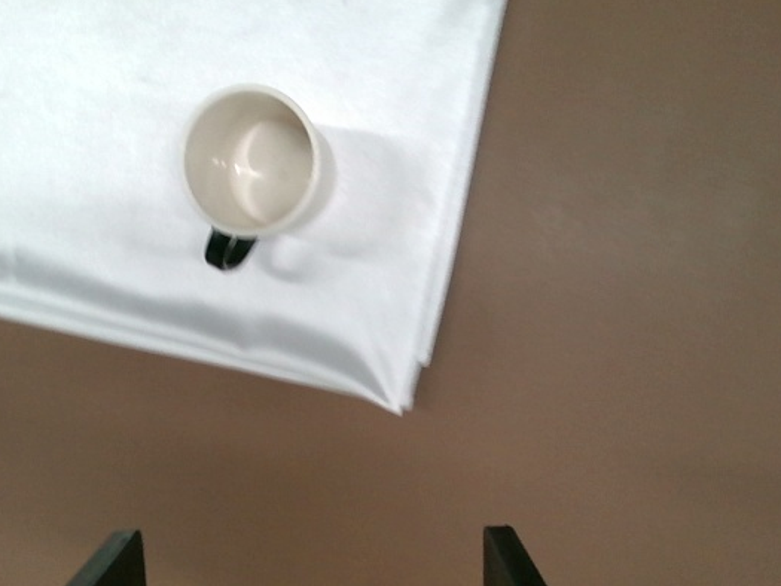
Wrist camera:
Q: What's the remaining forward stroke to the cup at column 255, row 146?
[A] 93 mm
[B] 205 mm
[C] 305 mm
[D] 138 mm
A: [C] 305 mm
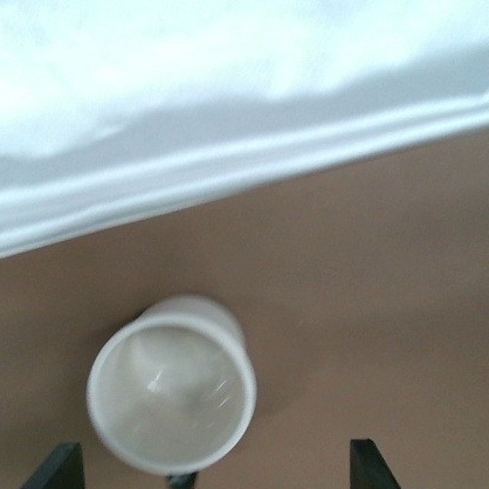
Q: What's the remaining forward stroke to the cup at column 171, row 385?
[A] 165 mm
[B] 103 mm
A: [A] 165 mm
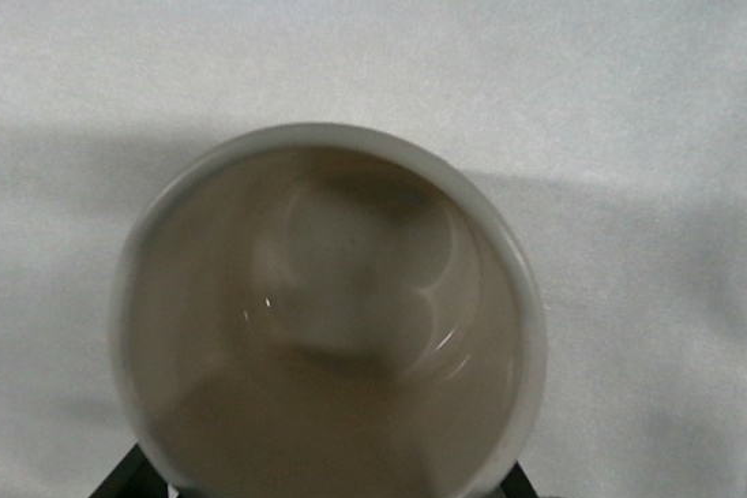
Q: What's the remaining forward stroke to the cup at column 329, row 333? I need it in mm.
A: 21 mm
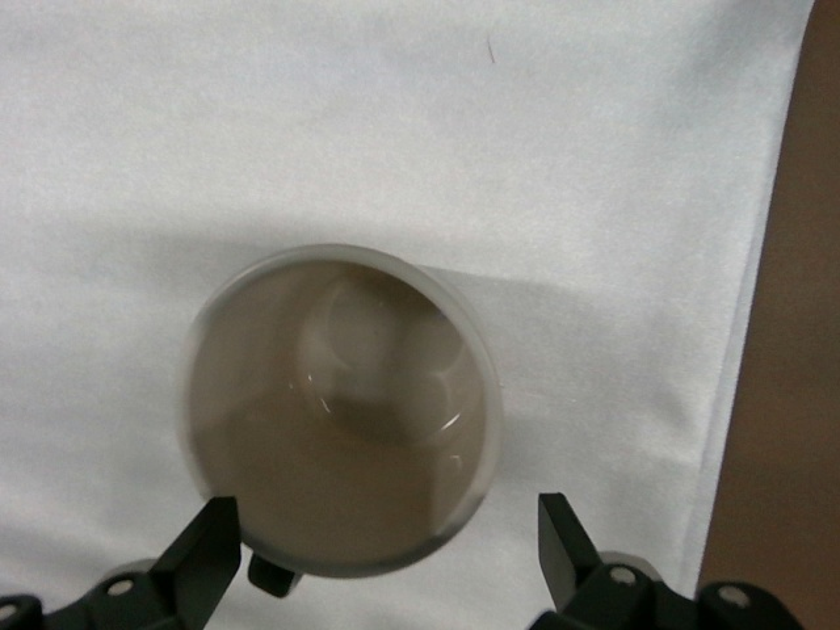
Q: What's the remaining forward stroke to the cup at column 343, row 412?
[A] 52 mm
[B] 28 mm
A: [A] 52 mm
